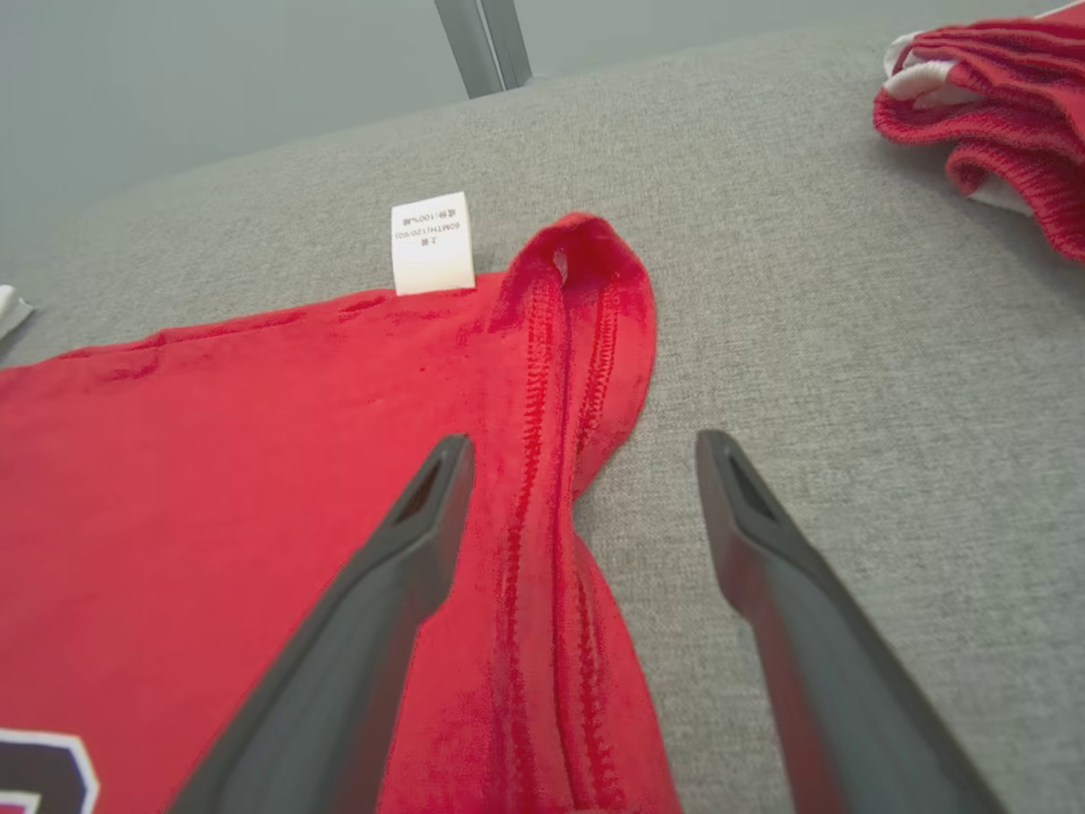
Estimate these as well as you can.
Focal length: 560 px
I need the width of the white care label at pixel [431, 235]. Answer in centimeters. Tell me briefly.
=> Looks like 2.6cm.
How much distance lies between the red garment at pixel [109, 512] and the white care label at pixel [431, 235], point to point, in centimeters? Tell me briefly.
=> Approximately 13.2cm.
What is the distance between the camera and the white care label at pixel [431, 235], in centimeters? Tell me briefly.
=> Looks like 18.3cm.
